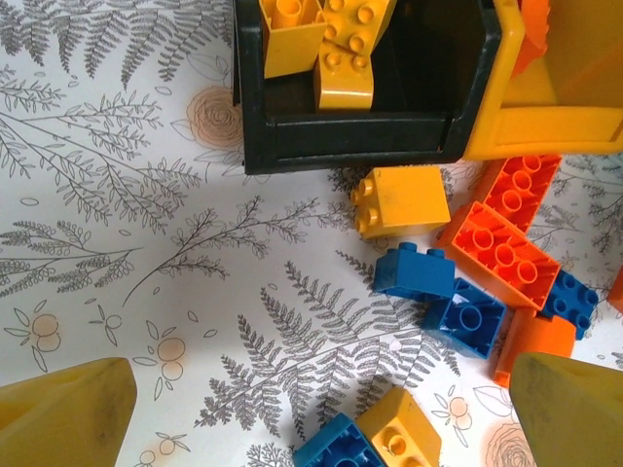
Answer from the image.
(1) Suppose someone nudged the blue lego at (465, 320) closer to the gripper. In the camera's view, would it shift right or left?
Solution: Left
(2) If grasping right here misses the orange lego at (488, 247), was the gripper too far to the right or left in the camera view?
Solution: Left
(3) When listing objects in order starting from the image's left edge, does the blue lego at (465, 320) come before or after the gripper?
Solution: After
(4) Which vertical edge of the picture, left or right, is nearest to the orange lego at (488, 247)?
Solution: Right
